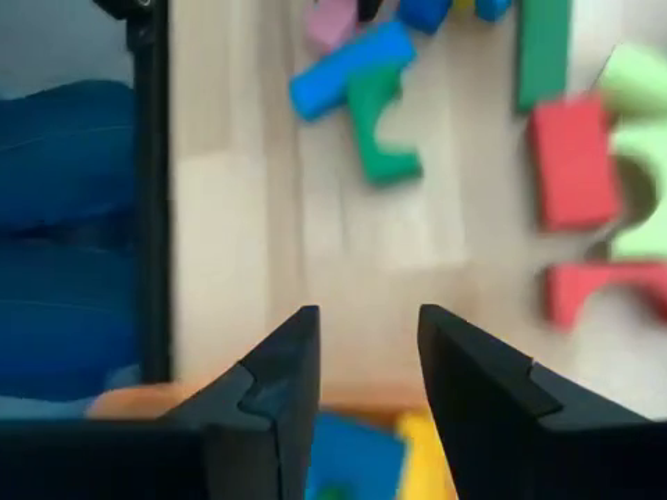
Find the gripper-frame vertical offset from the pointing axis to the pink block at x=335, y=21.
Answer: The gripper should go 3.5 in up.
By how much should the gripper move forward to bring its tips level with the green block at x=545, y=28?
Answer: 6.4 in forward.
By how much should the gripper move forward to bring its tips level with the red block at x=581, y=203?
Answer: 4.1 in forward.
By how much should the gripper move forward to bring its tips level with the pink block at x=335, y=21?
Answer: 7.8 in forward.
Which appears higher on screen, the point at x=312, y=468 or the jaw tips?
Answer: The jaw tips are higher in the 2D image.
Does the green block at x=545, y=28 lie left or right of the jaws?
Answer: I'm going with right.
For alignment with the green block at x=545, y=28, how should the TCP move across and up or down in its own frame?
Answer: Go 3.9 in right and 3.2 in up.
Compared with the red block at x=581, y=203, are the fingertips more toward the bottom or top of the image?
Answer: The fingertips are closer to the bottom edge than the red block at x=581, y=203.
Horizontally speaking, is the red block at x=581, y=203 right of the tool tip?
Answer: Yes
